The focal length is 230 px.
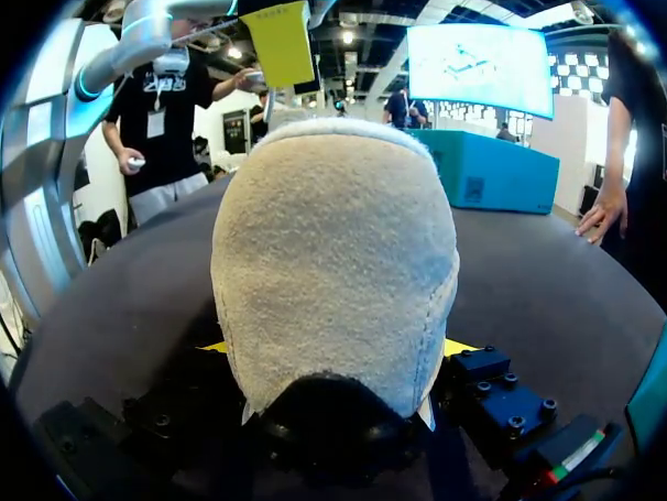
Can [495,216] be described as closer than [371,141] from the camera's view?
No

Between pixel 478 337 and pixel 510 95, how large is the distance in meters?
1.58

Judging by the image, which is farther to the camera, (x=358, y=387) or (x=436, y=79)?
(x=436, y=79)

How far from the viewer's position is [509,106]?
0.90 meters

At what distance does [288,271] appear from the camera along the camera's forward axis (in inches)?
2.22

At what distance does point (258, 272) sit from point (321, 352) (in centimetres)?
2.6

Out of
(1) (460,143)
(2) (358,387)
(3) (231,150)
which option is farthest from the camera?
(3) (231,150)

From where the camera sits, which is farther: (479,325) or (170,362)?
(479,325)

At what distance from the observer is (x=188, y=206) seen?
17.77 inches

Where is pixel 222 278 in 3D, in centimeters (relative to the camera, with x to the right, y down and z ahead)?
(-3.2, 0.8, 6.2)

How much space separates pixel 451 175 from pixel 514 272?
0.793 feet

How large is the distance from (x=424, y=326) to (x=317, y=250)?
36 millimetres

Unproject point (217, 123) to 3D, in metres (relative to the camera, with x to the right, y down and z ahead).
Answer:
(-2.316, -2.497, 3.675)

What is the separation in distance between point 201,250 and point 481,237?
0.37 meters

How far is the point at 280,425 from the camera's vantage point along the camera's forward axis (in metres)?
0.05

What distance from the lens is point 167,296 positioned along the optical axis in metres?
0.18

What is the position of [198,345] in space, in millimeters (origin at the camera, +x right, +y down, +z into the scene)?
(-96, 67, 135)

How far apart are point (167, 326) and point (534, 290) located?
1.111 ft

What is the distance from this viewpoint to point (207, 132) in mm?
3407

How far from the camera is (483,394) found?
51 millimetres

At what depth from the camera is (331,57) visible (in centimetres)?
475.7

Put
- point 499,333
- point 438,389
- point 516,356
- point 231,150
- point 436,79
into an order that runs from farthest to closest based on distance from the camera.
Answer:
1. point 231,150
2. point 436,79
3. point 499,333
4. point 516,356
5. point 438,389

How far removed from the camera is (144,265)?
0.23 metres
